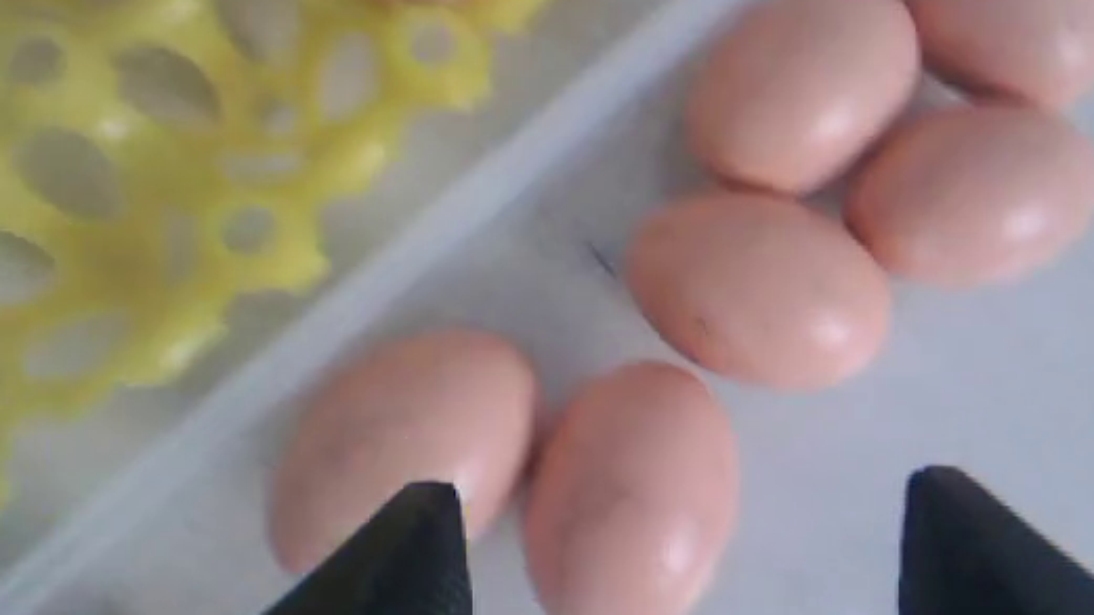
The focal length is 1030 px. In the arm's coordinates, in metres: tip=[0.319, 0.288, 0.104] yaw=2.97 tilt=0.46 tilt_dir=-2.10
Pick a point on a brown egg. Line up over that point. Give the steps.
Brown egg: at (633, 504)
Where the gripper would land: (597, 465)
Offset right in the image ≈ 0.006 m
Offset up in the image ≈ -0.007 m
Image right, in the arm's axes = (cos(yaw), sin(yaw)) = (cos(2.97), sin(2.97)) = (-0.985, 0.171)
Image up, in the arm's axes = (-sin(yaw), cos(yaw)) = (-0.171, -0.985)
Move = offset right · image right + offset up · image up = 0.006 · (-0.985, 0.171) + (-0.007) · (-0.171, -0.985) = (-0.005, 0.008) m
Target = tip + move = (0.319, 0.288) + (-0.005, 0.008) = (0.314, 0.296) m
Distance to move = √((-0.005)² + 0.008²) = 0.009 m
Lined up already (within 0.02 m)? 0.009 < 0.02, so yes
